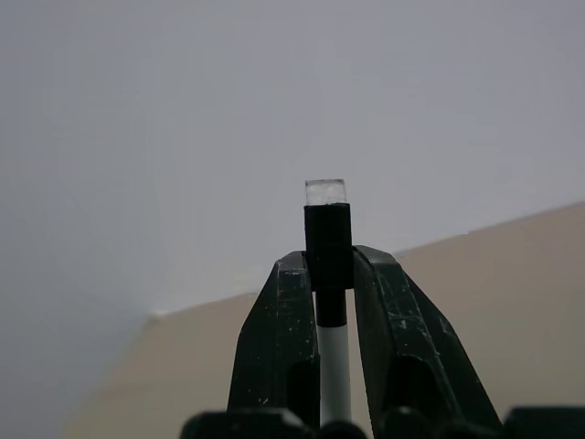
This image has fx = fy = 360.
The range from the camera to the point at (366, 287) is 0.08 m.
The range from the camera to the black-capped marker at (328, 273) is 0.10 m.
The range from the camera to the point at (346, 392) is 0.11 m.
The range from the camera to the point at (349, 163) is 0.54 m.
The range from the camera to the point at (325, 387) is 0.10 m.
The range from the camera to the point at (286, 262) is 0.09 m.
